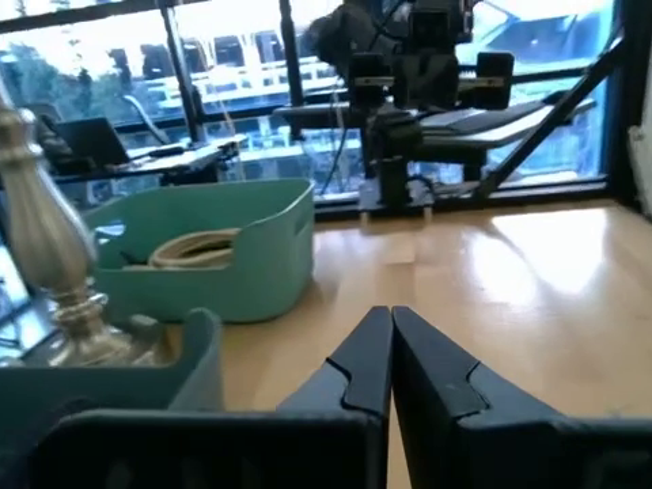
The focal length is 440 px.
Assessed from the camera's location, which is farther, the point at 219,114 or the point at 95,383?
the point at 219,114

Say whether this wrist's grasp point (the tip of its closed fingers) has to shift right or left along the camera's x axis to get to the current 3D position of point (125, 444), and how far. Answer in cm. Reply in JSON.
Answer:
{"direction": "left", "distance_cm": 3.1}

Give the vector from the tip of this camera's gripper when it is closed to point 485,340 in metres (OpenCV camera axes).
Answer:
(0.134, 0.069, 0.293)

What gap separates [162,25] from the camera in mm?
3318

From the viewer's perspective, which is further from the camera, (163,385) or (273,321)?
(273,321)

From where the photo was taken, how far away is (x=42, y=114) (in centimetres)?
264.6

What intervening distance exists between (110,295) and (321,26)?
1.821 ft

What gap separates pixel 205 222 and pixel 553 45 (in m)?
3.56

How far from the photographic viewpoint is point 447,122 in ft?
3.61

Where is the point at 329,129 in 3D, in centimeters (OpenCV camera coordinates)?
(1.1, -33.9, 130.5)

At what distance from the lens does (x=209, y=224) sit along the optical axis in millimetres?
644

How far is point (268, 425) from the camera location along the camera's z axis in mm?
35

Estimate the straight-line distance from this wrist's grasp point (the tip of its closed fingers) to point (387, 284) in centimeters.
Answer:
43.0

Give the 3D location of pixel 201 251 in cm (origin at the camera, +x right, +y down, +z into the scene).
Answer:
(-17.1, 1.0, 61.5)

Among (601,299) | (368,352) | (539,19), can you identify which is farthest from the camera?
(539,19)

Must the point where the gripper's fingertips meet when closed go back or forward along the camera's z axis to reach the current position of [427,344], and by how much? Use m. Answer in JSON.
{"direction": "back", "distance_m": 0.028}

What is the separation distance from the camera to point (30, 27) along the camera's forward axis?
3384 millimetres

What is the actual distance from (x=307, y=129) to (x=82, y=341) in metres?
1.11

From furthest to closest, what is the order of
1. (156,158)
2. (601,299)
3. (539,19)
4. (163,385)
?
(539,19) > (156,158) > (601,299) > (163,385)

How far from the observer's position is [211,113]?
3.52 meters

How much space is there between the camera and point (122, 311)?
520 millimetres

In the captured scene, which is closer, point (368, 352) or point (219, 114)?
point (368, 352)

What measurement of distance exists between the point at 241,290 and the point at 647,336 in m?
0.39

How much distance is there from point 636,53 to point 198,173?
1.98 m

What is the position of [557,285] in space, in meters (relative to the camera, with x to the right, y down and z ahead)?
(0.257, 0.046, 0.474)

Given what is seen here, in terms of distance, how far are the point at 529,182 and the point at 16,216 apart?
0.74 m

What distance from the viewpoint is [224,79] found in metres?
3.43
